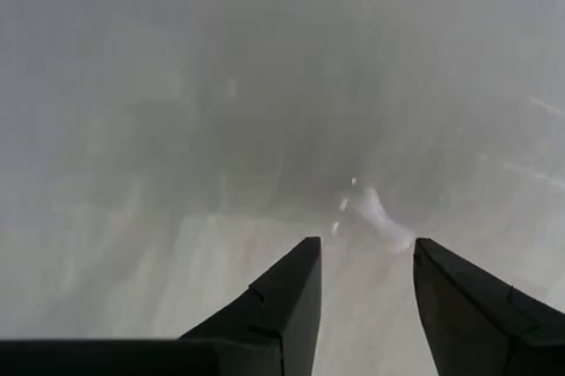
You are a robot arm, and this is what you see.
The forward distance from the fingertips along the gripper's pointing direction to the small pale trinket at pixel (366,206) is 0.8 inches.
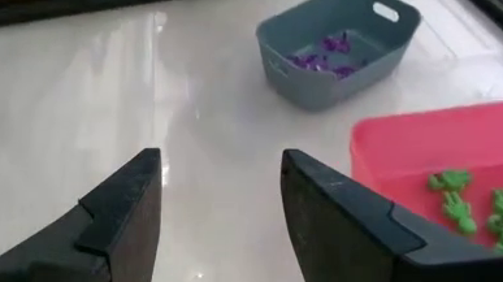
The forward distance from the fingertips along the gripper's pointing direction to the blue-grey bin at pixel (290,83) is 12.1 inches.
